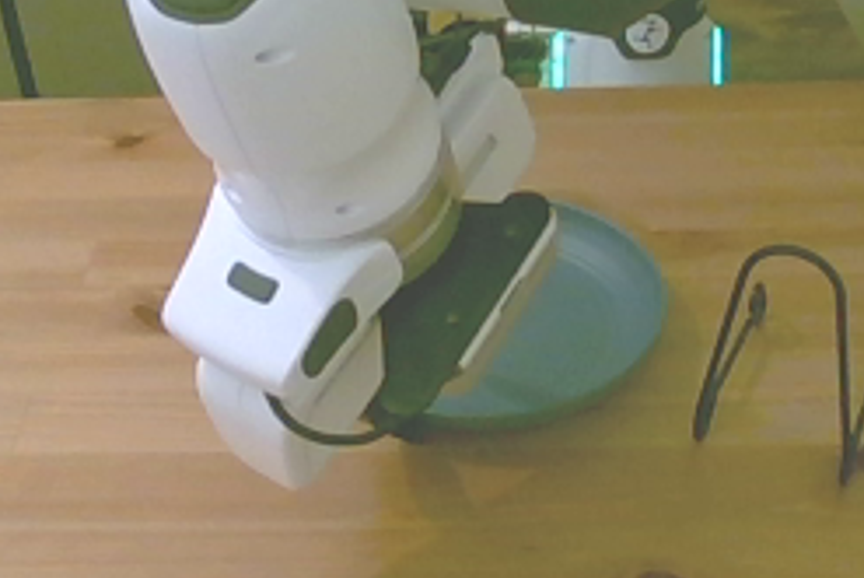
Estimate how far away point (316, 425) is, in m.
0.565
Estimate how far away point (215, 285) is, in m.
0.518
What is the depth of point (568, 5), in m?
0.467
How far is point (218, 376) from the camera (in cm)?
53.3
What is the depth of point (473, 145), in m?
0.597
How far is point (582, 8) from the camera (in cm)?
46.6
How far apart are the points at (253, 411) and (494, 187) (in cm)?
16.3
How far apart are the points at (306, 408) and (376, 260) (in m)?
0.081
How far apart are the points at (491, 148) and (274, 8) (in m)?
0.216
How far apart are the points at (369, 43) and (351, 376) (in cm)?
18.6
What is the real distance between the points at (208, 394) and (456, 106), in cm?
15.6
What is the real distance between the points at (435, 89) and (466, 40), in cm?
2.7
